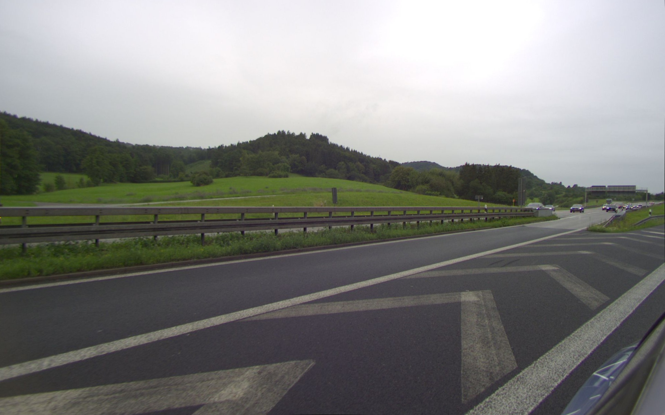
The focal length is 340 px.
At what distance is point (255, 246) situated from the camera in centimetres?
1000

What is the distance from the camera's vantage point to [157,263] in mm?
8131

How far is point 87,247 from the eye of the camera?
316 inches

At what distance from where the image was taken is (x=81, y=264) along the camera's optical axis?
7231 millimetres

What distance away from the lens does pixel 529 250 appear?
11.3 meters

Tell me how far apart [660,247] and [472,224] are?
28.9 ft

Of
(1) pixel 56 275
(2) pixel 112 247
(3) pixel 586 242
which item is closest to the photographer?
(1) pixel 56 275

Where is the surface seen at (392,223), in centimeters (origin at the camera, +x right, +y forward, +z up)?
(305, 1636, -93)

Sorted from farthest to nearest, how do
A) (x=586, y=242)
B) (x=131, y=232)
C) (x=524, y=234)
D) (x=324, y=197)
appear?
1. (x=324, y=197)
2. (x=524, y=234)
3. (x=586, y=242)
4. (x=131, y=232)

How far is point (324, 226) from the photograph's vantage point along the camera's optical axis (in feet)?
42.4

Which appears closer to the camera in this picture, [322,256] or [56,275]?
[56,275]

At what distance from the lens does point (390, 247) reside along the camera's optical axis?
11.5 meters

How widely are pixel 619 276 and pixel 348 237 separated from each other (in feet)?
25.2

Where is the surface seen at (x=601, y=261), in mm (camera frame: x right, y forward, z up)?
(7231, 9096, -1487)

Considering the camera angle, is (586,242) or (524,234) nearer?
(586,242)

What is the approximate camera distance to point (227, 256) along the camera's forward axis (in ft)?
30.4

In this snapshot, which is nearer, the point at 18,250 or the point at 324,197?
the point at 18,250

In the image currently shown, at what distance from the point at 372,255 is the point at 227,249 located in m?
4.11

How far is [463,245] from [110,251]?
36.5ft

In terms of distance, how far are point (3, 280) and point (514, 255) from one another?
1209 cm

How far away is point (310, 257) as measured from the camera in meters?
9.28

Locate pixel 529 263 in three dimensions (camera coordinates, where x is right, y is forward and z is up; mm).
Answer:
(5084, 8663, -1453)

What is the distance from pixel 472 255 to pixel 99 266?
30.8 feet
